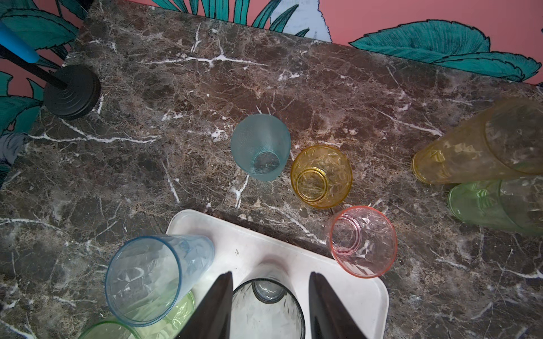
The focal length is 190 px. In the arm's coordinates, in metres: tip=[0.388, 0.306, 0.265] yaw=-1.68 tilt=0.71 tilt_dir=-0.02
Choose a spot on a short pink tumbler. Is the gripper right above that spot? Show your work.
Short pink tumbler: pixel (361, 232)
Spot straight below the gripper: (279, 242)
Offset right in the image ~ 0.140 m
Offset up in the image ~ 0.018 m
Image right, in the arm's axes = (cos(yaw), sin(yaw)) = (cos(-1.68), sin(-1.68)) = (-0.109, -0.994)
Image up, in the arm's axes = (-sin(yaw), cos(yaw)) = (0.994, -0.109)
Move = offset right * image right + offset up * image up = 0.140 * (-0.109, -0.994) + 0.018 * (0.994, -0.109) = (0.003, -0.141) m
Goal = tip + move = (0.388, 0.306) + (0.003, -0.141) = (0.391, 0.165) m
Distance to move = sqrt(0.003**2 + (-0.141)**2) = 0.141 m
Lined up (within 0.02 m)? 0.141 >= 0.02, so no
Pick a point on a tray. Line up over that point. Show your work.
Tray: pixel (244, 247)
Spot straight below the gripper: (279, 242)
Offset right in the image ~ -0.062 m
Offset up in the image ~ -0.009 m
Image right, in the arm's axes = (cos(yaw), sin(yaw)) = (cos(-1.68), sin(-1.68)) = (-0.109, -0.994)
Image up, in the arm's axes = (-sin(yaw), cos(yaw)) = (0.994, -0.109)
Move = offset right * image right + offset up * image up = -0.062 * (-0.109, -0.994) + (-0.009) * (0.994, -0.109) = (-0.002, 0.063) m
Goal = tip + move = (0.388, 0.306) + (-0.002, 0.063) = (0.386, 0.369) m
Distance to move = sqrt((-0.002)**2 + 0.063**2) = 0.063 m
Lined up before the move (within 0.02 m)? 0.063 >= 0.02, so no
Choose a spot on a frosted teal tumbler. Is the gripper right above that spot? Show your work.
Frosted teal tumbler: pixel (261, 137)
Spot straight below the gripper: (279, 242)
Offset right in the image ~ -0.023 m
Offset up in the image ~ 0.132 m
Image right, in the arm's axes = (cos(yaw), sin(yaw)) = (cos(-1.68), sin(-1.68)) = (-0.109, -0.994)
Image up, in the arm's axes = (-sin(yaw), cos(yaw)) = (0.994, -0.109)
Move = offset right * image right + offset up * image up = -0.023 * (-0.109, -0.994) + 0.132 * (0.994, -0.109) = (0.134, 0.008) m
Goal = tip + move = (0.388, 0.306) + (0.134, 0.008) = (0.522, 0.314) m
Distance to move = sqrt(0.134**2 + 0.008**2) = 0.134 m
Lined up (within 0.02 m)? 0.134 >= 0.02, so no
